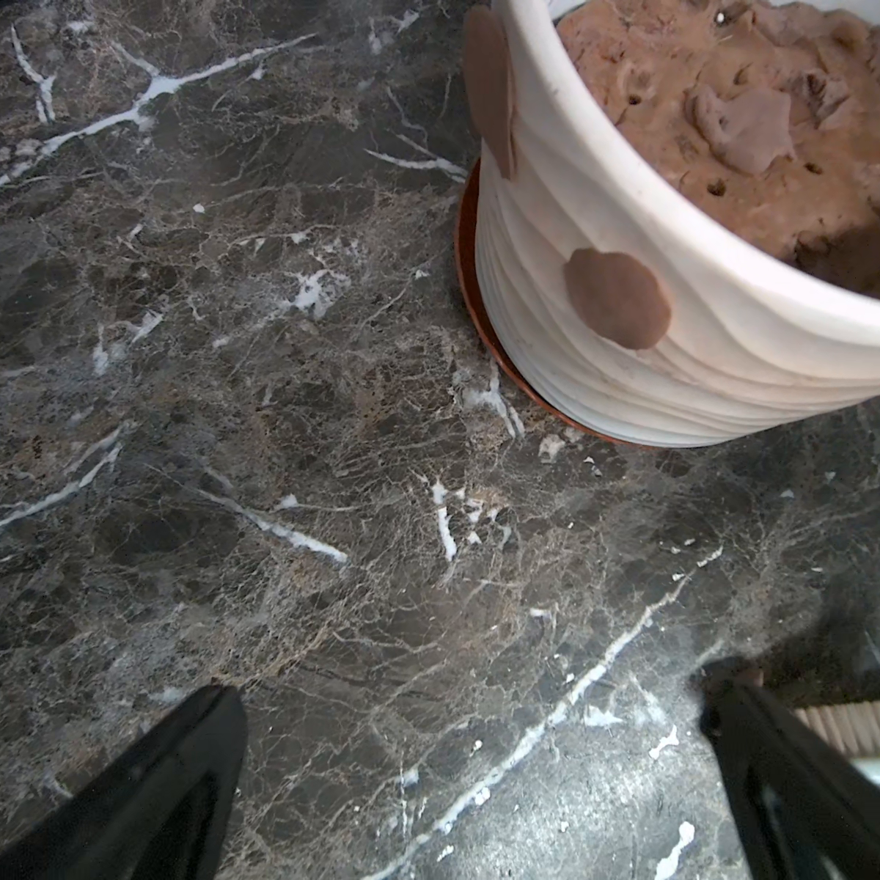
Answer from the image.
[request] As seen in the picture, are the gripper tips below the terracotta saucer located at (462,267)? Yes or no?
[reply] yes
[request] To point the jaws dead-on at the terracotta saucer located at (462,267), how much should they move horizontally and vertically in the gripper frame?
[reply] 0.008m to the left and 0.039m up
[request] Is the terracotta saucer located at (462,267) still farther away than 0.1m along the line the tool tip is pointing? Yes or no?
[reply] yes
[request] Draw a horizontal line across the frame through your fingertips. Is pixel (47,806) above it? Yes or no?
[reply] no
